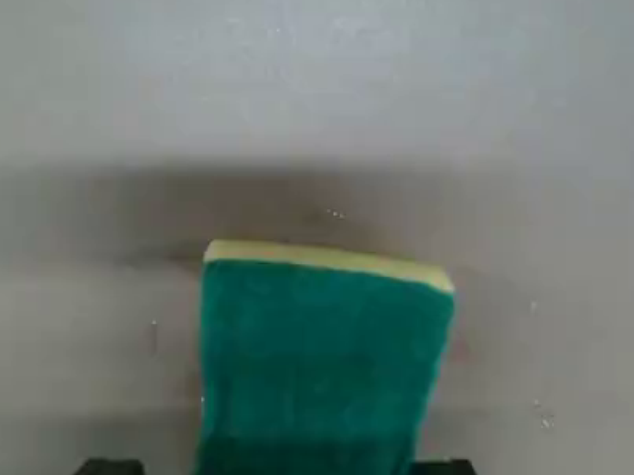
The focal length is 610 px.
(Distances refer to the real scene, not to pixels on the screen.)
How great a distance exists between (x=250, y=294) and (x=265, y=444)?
0.04m

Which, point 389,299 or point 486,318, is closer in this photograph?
point 389,299

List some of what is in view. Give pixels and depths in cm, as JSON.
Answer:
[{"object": "sponge", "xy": [310, 425], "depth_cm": 16.6}]

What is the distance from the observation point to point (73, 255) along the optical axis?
0.594 ft

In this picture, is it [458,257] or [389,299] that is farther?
[458,257]

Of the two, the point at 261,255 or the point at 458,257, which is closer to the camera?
the point at 261,255

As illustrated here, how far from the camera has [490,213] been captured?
0.18 m

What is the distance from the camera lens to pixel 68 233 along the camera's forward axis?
180 mm

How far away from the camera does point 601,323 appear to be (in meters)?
0.19

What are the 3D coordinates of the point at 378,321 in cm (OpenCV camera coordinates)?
(1.6, 2.2, 15.9)

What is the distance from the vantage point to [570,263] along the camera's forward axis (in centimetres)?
18.8

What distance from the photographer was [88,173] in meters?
0.18

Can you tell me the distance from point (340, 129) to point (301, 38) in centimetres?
2.7

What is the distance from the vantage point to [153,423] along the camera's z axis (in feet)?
0.63

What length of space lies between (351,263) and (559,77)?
0.268ft

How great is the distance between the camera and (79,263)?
0.18m

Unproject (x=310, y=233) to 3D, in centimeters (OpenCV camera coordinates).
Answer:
(-0.2, -0.1, 18.3)

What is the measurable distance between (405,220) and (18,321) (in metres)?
0.12
